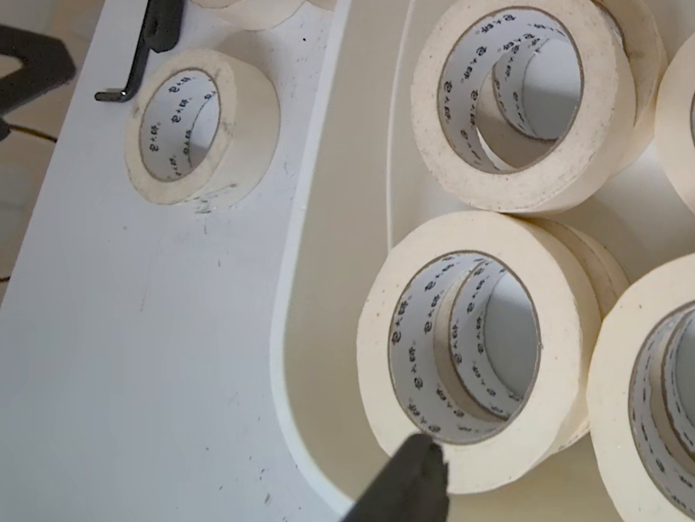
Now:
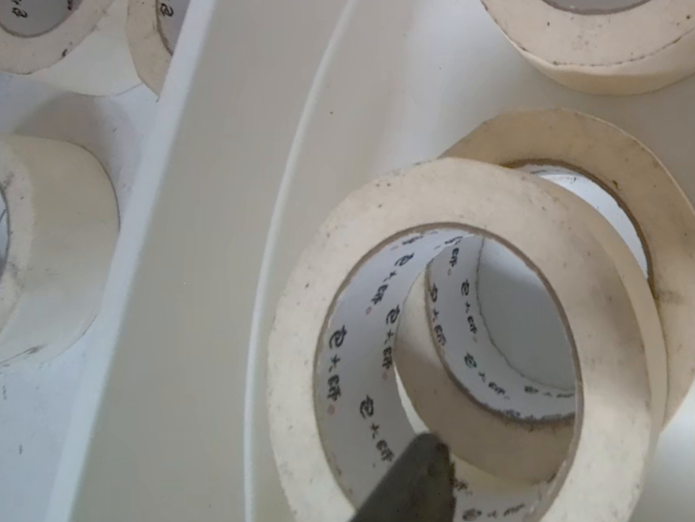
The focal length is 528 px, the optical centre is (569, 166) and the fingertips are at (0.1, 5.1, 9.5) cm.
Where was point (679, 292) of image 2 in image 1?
[641, 51]
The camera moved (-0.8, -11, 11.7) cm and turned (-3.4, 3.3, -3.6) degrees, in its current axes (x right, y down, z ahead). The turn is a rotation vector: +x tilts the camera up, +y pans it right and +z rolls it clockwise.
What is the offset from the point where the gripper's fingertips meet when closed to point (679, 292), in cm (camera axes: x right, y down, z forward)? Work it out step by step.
Match in image 1: (641, 51)
Lens distortion: small, but non-square pixels can throw off triangulation
Estimated depth ≈ 16.7 cm
Right of the camera ≈ 3.5 cm
Down from the camera ≈ 3.7 cm
From the fingertips = (right, down, depth) − fingertips = (3.5, 3.7, 16.7) − (0.1, 5.1, 9.5) = (3.4, -1.4, 7.2) cm
Between the fingers? no
